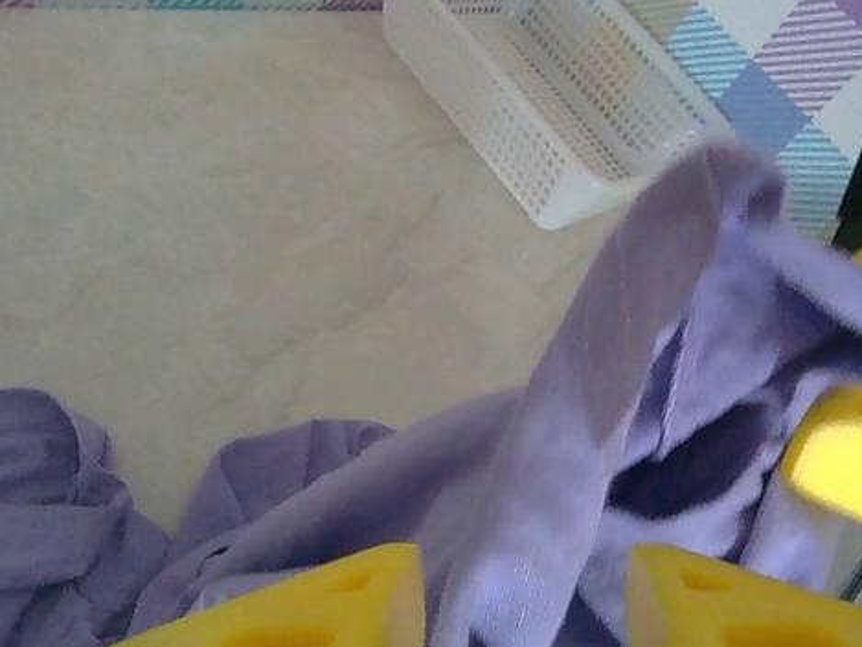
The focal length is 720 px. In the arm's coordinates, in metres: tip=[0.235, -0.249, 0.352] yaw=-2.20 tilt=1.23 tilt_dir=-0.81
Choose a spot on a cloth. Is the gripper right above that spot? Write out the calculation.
Cloth: at (48, 554)
Spot straight below the gripper: (467, 625)
Gap right in the image: about -0.091 m
Gap up in the image: about 0.102 m
Image right, in the arm's axes = (cos(yaw), sin(yaw)) = (cos(-2.20), sin(-2.20)) = (-0.589, -0.808)
Image up, in the arm's axes = (-sin(yaw), cos(yaw)) = (0.808, -0.589)
Move = gap right * image right + gap up * image up = -0.091 * (-0.589, -0.808) + 0.102 * (0.808, -0.589) = (0.136, 0.013) m
Goal = tip + move = (0.235, -0.249) + (0.136, 0.013) = (0.371, -0.236) m
Length of the move = sqrt(0.136^2 + 0.013^2) = 0.137 m
Lined up (within 0.02 m)? 0.137 >= 0.02, so no
